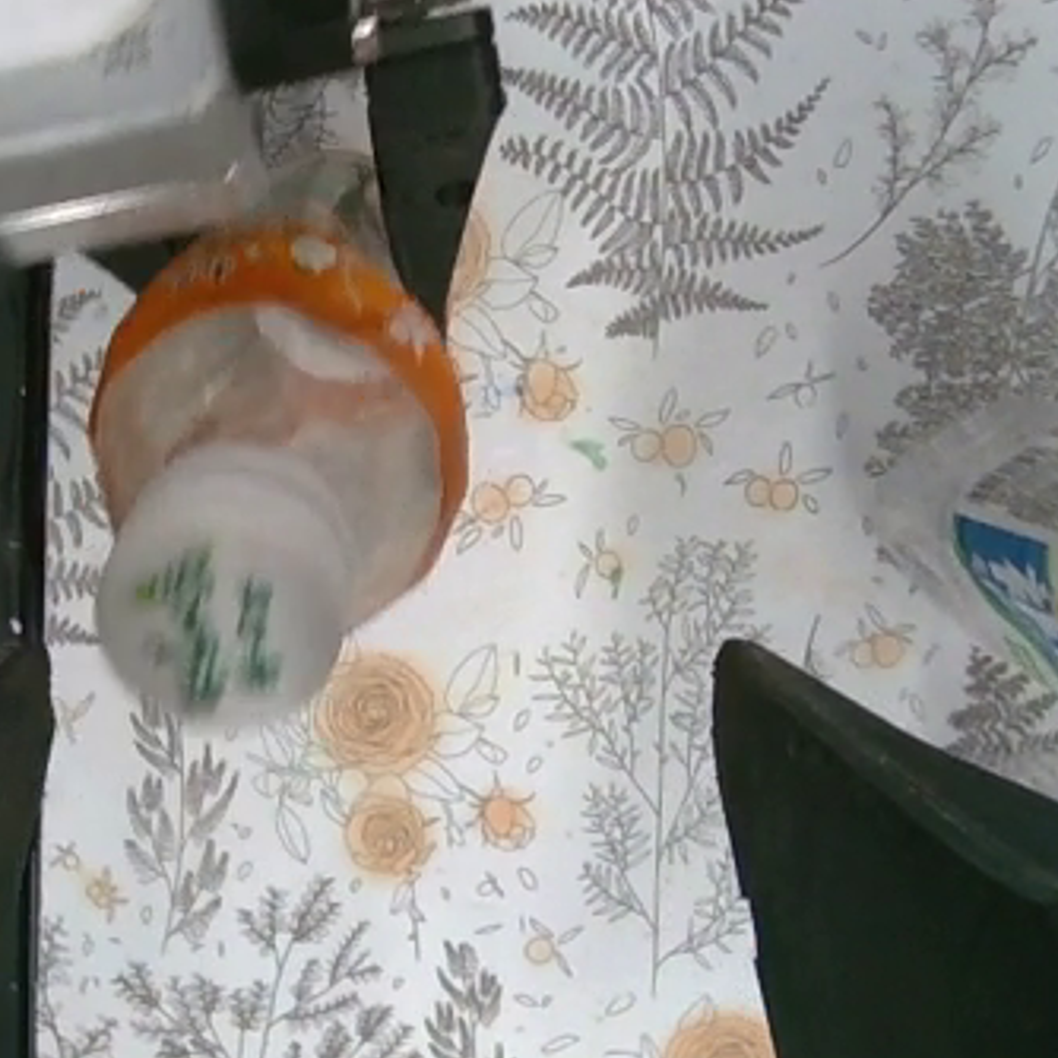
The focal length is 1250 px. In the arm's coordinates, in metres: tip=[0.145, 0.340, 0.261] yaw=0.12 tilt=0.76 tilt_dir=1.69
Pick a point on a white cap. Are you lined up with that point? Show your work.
White cap: at (232, 574)
Where the gripper would land if it went straight down: (392, 488)
Offset right in the image ≈ -0.018 m
Offset up in the image ≈ 0.012 m, ignoring height (the point only appears below the landing spot because of the viewpoint)
Image right, in the arm's axes = (cos(yaw), sin(yaw)) = (cos(0.12), sin(0.12)) = (0.993, 0.120)
Image up, in the arm's axes = (-sin(yaw), cos(yaw)) = (-0.120, 0.993)
Move = offset right · image right + offset up · image up = -0.018 · (0.993, 0.120) + 0.012 · (-0.120, 0.993) = (-0.019, 0.010) m
New position = tip + move = (0.145, 0.340) + (-0.019, 0.010) = (0.126, 0.350) m
Length of the move = √((-0.019)² + 0.010²) = 0.021 m
Lined up (within 0.02 m)? 0.021 ≥ 0.02, so no
